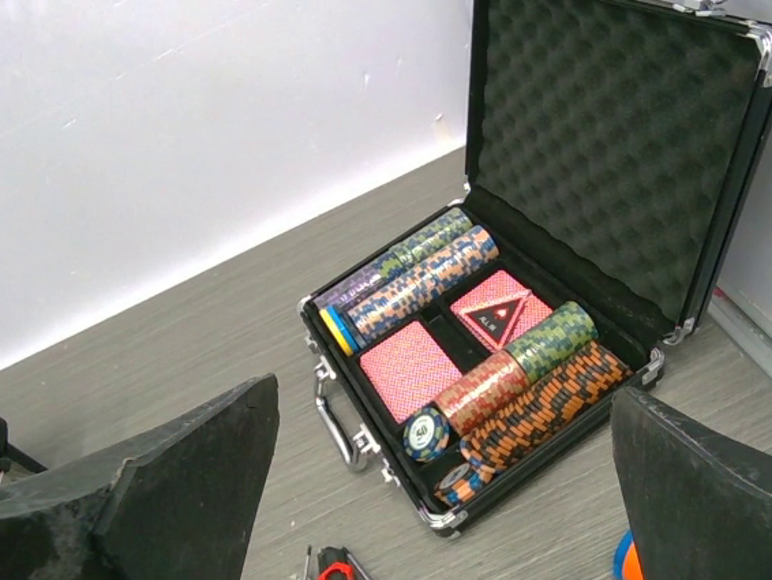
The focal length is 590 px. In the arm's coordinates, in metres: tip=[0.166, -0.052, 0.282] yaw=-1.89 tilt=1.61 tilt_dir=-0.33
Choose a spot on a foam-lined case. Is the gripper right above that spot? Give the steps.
Foam-lined case: pixel (629, 88)
Going straight down, the gripper lands: below the image
Offset right in the image ≈ 0.096 m
Offset up in the image ≈ 0.310 m
Image right, in the arm's axes = (cos(yaw), sin(yaw)) = (cos(-1.89), sin(-1.89)) = (-0.314, -0.949)
Image up, in the arm's axes = (-sin(yaw), cos(yaw)) = (0.949, -0.314)
Move = offset right * image right + offset up * image up = 0.096 * (-0.314, -0.949) + 0.310 * (0.949, -0.314) = (0.264, -0.188) m
Goal = tip + move = (0.166, -0.052) + (0.264, -0.188) = (0.430, -0.240) m
Length of the move = sqrt(0.264^2 + (-0.188)^2) = 0.324 m
Lined up (within 0.02 m)? 0.324 >= 0.02, so no
